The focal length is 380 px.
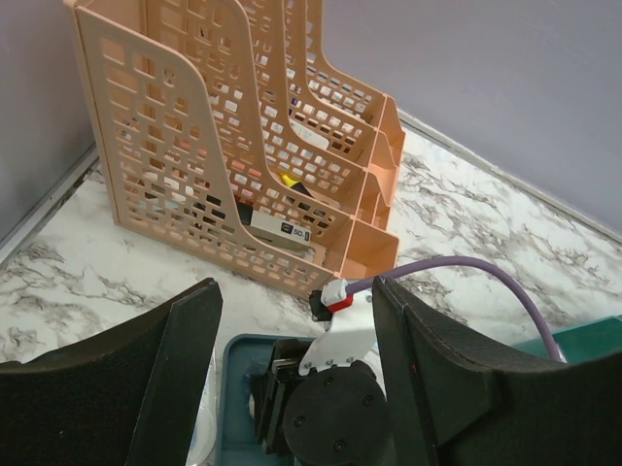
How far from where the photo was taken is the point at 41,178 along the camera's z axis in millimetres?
437

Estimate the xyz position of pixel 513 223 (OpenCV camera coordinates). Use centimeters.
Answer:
(36.0, -2.6, 68.6)

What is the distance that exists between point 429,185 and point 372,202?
0.18 meters

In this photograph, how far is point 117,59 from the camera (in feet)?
0.84

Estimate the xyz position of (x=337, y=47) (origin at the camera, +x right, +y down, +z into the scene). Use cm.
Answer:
(4.1, -33.6, 66.5)

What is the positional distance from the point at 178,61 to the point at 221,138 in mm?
168

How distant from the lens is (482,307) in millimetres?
575

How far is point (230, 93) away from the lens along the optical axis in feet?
1.14

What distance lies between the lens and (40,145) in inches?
16.15

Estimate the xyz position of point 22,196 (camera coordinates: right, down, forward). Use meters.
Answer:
(-0.326, -0.046, 0.421)

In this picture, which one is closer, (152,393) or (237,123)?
(152,393)

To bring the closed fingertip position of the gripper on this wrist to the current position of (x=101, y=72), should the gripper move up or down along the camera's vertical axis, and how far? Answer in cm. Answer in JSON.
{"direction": "up", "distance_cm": 13.3}

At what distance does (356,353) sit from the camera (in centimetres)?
28.9

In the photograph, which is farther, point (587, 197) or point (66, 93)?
point (587, 197)

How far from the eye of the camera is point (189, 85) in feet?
0.82

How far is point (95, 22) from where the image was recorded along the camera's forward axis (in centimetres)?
22.7

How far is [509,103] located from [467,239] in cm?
24.8

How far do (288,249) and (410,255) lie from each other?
199 mm

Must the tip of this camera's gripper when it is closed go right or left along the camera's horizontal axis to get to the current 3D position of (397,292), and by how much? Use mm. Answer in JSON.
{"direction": "right", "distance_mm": 34}

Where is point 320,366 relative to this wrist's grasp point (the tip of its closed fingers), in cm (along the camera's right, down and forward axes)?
(1.1, 7.8, 13.8)

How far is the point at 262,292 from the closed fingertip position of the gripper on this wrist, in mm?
329

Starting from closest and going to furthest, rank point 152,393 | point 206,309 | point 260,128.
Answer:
point 152,393 → point 206,309 → point 260,128

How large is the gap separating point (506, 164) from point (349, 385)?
68.4 centimetres

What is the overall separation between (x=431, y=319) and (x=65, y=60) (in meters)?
0.46

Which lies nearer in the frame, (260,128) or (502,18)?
(260,128)

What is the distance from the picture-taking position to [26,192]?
0.42 metres

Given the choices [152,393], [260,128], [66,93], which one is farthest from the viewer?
[66,93]
